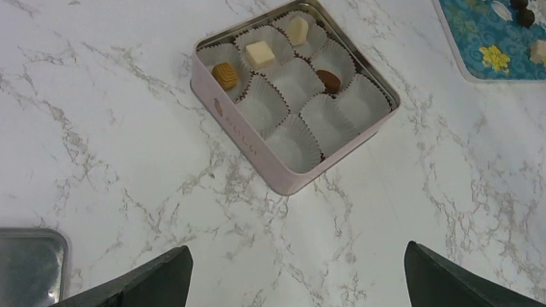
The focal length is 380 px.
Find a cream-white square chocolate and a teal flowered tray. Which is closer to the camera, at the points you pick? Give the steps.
Cream-white square chocolate: pixel (259, 52), depth ≈ 44.4 cm
Teal flowered tray: pixel (490, 46), depth ≈ 61.5 cm
Comparison: 44.4 < 61.5
Closer: cream-white square chocolate
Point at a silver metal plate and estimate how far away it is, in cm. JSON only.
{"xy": [26, 258], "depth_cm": 32.3}
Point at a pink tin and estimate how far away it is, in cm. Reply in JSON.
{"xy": [285, 181], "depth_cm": 38.8}
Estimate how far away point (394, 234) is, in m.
0.449
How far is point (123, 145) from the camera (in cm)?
38.4
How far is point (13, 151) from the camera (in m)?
0.350
